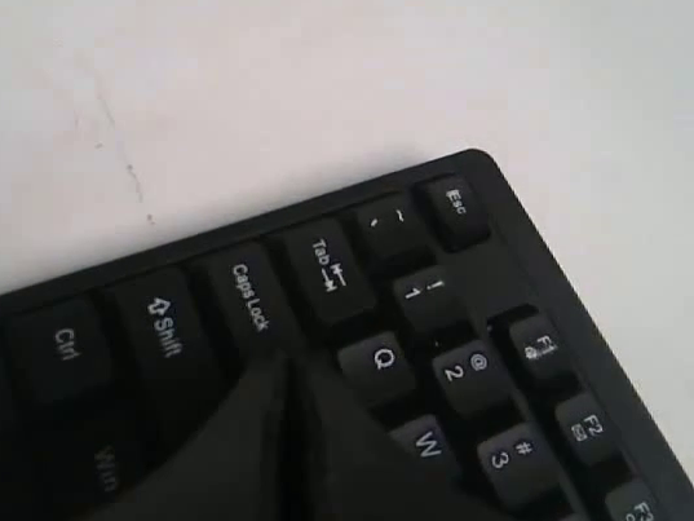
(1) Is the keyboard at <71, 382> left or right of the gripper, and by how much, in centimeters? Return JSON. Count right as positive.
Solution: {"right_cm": -4.1}
